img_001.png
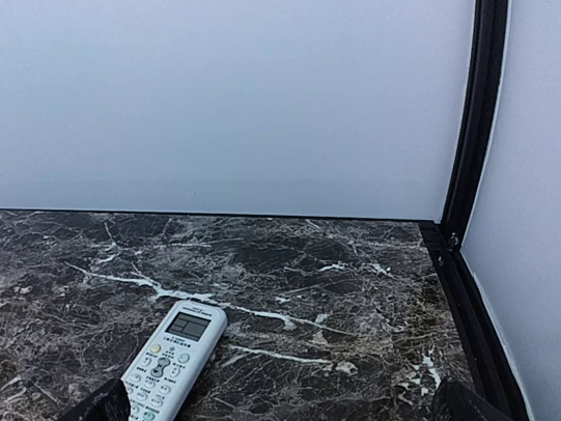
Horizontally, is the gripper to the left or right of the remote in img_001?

right

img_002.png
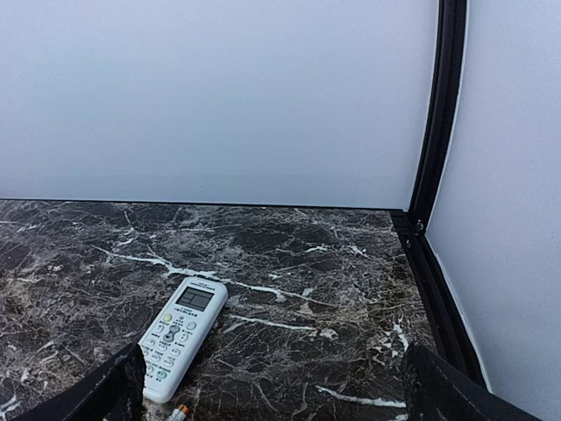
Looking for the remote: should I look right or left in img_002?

left

